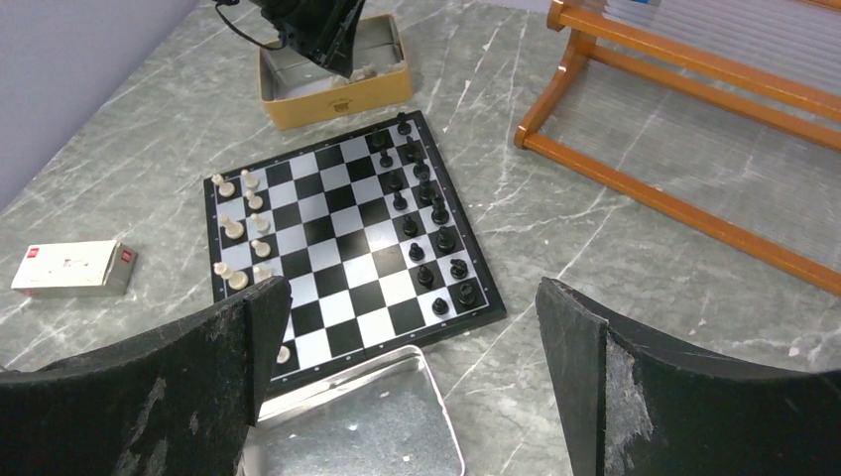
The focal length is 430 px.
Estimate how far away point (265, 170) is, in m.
0.52
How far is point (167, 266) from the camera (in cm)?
49.7
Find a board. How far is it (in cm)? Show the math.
Position in the image: (334, 237)
Opposite edges: (214, 296), (464, 211)
Size in the image = sqrt((464 - 214)**2 + (296 - 211)**2) = 264 px
Real size ~ 28.2 cm
Distance from the camera = focal length * real size / size in the image = 430 * 28.2 / 264 = 45.9 cm
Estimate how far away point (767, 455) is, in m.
0.05
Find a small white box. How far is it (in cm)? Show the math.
Position in the image: (68, 270)
Opposite edges: (73, 243), (75, 296)
Size in the image = sqrt((75 - 73)**2 + (296 - 243)**2) = 53 px
Real size ~ 6.0 cm
Distance from the camera = focal length * real size / size in the image = 430 * 6.0 / 53 = 48.7 cm
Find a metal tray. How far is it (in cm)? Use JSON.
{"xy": [363, 425], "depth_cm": 39.5}
